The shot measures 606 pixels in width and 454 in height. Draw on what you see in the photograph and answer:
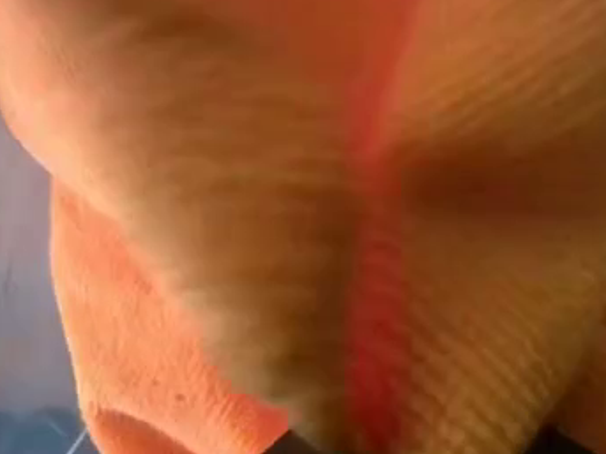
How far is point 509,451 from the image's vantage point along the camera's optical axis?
2.34 inches

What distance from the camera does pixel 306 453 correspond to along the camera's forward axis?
0.061 metres

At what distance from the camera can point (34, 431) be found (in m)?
0.246

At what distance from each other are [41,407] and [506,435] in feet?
0.757

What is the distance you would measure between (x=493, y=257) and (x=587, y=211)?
0.022 m

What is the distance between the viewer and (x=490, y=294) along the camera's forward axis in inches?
3.03

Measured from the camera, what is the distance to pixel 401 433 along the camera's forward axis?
6.7 cm

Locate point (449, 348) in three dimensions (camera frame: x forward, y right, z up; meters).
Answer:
(0.072, 0.019, -0.016)

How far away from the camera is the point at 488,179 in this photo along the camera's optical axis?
3.54 inches

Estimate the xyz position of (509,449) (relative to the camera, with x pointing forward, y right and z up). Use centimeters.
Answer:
(6.0, 2.3, -2.4)

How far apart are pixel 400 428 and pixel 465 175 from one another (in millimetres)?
43

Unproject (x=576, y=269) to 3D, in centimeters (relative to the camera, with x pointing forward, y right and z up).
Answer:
(8.3, 4.1, -0.6)

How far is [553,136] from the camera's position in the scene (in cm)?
9.0

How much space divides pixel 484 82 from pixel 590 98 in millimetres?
17

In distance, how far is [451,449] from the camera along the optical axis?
64 millimetres

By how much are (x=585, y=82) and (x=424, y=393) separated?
5.7 cm

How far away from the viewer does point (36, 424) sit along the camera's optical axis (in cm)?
24.5
